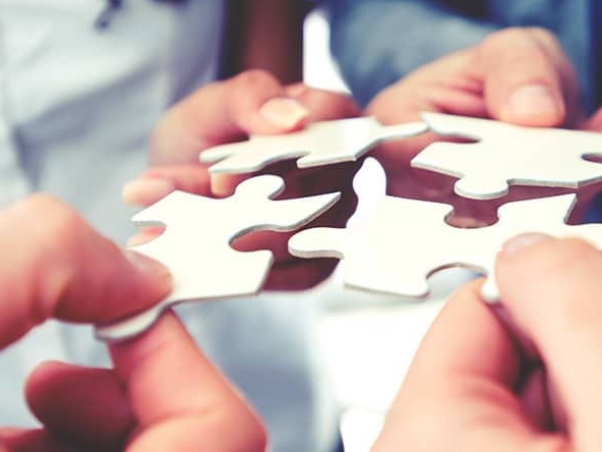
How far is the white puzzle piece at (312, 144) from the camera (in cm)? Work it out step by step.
Edge pixels: (200, 161), (427, 128)
Physical span ~ 6.3 cm
Span in pixels = sqrt((427 - 200)**2 + (161 - 128)**2) = 229 px
Focal length ~ 1790 px
Depth = focal length * physical span / span in pixels = 1790 * 6.3 / 229 = 49.2 cm
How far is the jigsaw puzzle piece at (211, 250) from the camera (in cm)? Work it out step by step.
Edge pixels: (96, 336), (340, 193)
Physical span ~ 6.9 cm
Span in pixels = sqrt((340 - 96)**2 + (336 - 193)**2) = 283 px
Depth = focal length * physical span / span in pixels = 1790 * 6.9 / 283 = 43.6 cm
